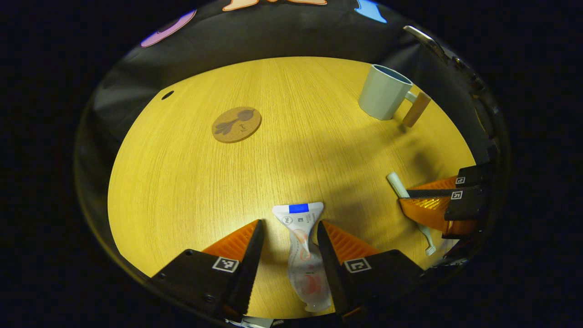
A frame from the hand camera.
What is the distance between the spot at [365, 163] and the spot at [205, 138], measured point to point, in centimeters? 25.5 cm.
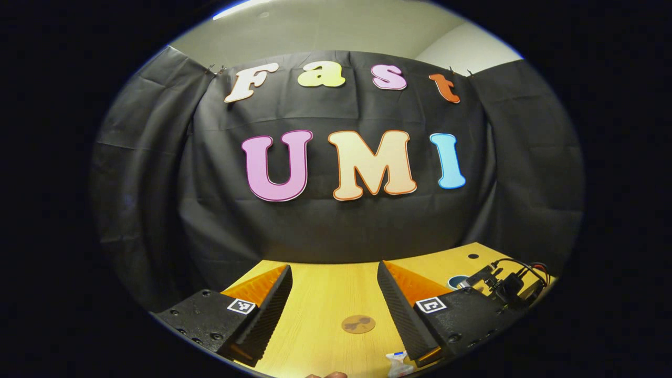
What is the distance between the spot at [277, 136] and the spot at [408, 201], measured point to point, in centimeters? 61.7 cm.
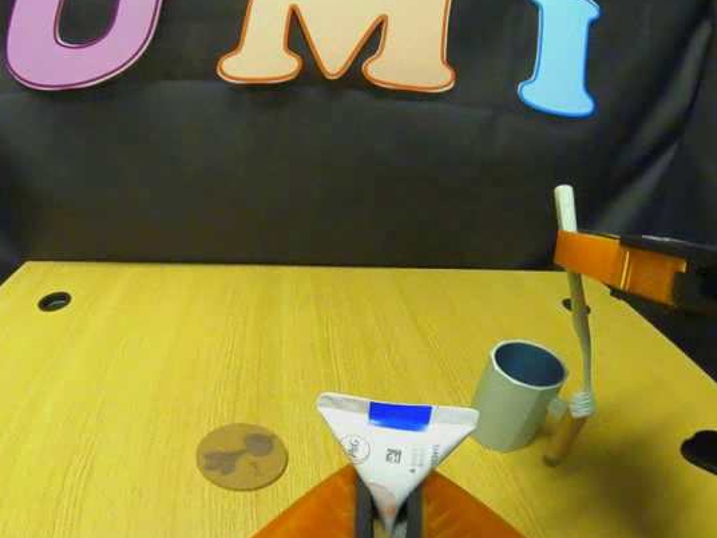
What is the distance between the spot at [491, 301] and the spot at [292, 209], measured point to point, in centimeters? 36.9 cm.
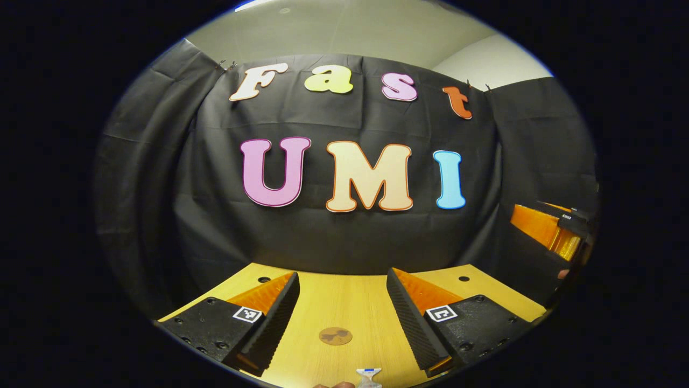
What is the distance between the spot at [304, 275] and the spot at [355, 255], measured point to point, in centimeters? 24.3 cm.
